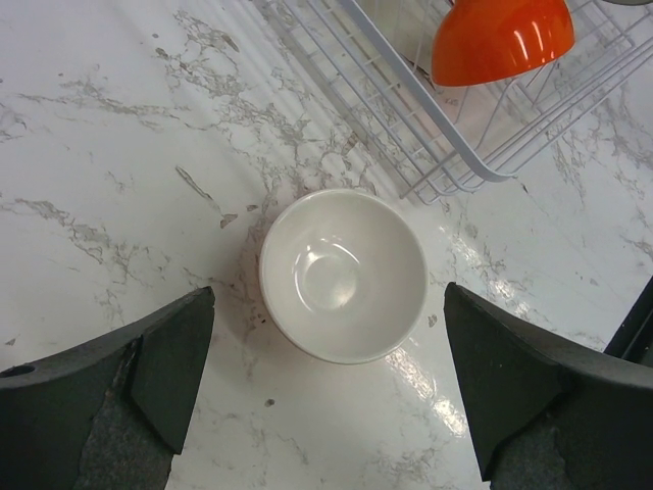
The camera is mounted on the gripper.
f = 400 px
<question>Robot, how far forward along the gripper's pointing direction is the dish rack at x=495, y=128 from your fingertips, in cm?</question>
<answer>26.7 centimeters</answer>
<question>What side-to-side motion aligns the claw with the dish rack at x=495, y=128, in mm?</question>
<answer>167 millimeters to the right</answer>
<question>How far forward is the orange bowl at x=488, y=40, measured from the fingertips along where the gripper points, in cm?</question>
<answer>22.1 centimeters</answer>
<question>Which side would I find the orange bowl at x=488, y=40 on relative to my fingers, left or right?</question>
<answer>right</answer>
